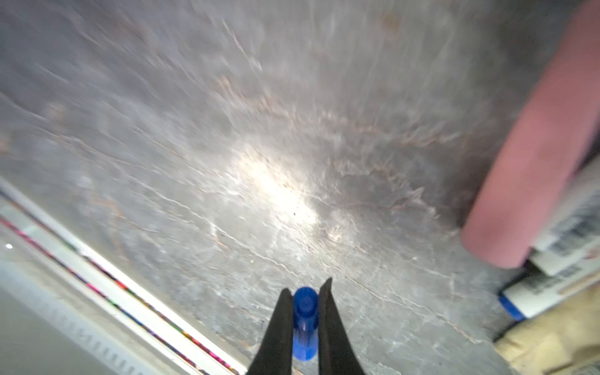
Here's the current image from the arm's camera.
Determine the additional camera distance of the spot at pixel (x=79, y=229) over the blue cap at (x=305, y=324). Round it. 10 centimetres
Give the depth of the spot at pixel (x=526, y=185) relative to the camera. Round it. 9 centimetres
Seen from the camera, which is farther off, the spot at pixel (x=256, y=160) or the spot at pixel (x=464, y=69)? the spot at pixel (x=256, y=160)
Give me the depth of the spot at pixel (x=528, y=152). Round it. 8 centimetres
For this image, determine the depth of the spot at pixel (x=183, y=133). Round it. 14 centimetres
